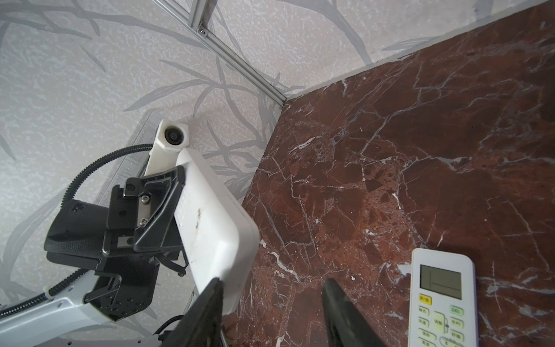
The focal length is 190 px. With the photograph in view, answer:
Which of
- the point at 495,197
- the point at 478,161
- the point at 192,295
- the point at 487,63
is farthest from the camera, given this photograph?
the point at 192,295

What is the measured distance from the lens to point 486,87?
26.8 centimetres

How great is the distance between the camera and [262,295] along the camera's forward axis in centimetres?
45.1

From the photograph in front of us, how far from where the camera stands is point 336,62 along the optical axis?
0.543 meters

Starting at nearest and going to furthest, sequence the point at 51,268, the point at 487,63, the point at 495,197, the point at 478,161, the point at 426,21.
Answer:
1. the point at 495,197
2. the point at 478,161
3. the point at 487,63
4. the point at 426,21
5. the point at 51,268

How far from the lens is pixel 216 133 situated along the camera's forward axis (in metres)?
0.735

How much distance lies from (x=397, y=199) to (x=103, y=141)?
75.4cm

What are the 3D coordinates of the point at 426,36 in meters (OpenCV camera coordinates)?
(0.310, -0.257, 0.386)

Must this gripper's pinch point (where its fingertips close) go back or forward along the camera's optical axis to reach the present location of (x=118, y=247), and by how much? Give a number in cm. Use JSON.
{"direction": "forward", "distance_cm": 8.4}

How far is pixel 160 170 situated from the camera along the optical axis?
0.234m

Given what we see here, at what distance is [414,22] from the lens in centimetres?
37.7

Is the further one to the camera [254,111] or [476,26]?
[254,111]

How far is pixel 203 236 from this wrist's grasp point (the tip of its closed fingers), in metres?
0.043

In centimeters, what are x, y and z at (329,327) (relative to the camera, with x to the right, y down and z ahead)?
(2.6, 6.2, 8.4)

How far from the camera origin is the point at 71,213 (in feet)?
0.699

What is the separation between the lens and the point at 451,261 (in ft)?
0.708

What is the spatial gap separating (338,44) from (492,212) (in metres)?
0.451

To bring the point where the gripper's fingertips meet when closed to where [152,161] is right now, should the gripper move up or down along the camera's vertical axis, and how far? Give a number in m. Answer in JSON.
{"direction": "up", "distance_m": 0.066}

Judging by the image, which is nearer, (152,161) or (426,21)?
(152,161)

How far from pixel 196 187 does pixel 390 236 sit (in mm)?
287

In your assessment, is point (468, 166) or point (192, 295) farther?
point (192, 295)

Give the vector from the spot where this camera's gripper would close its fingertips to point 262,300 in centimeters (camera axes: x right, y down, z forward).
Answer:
(-1.5, 21.4, 34.7)

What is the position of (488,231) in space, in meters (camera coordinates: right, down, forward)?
(0.240, 0.058, 0.215)

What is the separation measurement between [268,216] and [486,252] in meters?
0.419

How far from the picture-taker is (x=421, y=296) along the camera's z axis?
0.731 ft

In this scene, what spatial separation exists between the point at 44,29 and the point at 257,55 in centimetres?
56.0

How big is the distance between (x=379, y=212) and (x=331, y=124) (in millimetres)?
255
